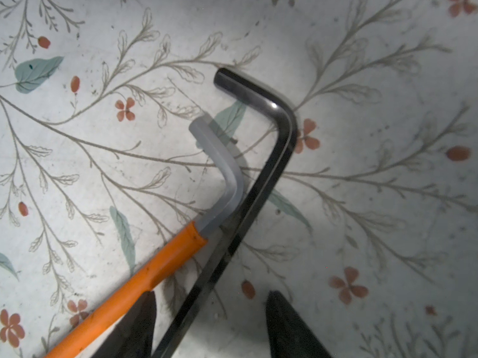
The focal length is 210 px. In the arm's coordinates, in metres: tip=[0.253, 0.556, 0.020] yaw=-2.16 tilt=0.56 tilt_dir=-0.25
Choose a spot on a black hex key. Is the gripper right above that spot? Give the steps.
Black hex key: pixel (248, 207)
Spot straight below the gripper: (212, 296)
Error right in the image ≈ 0.017 m
Error up in the image ≈ 0.040 m
Image right, in the arm's axes = (cos(yaw), sin(yaw)) = (cos(-2.16), sin(-2.16)) = (-0.556, -0.831)
Image up, in the arm's axes = (-sin(yaw), cos(yaw)) = (0.831, -0.556)
Move = error right × image right + error up × image up = 0.017 × (-0.556, -0.831) + 0.040 × (0.831, -0.556) = (0.024, -0.036) m
New position = tip + move = (0.253, 0.556) + (0.024, -0.036) = (0.277, 0.520) m
Length of the move = √(0.024² + (-0.036)²) = 0.043 m
Lined up (within 0.02 m)? 0.043 ≥ 0.02, so no
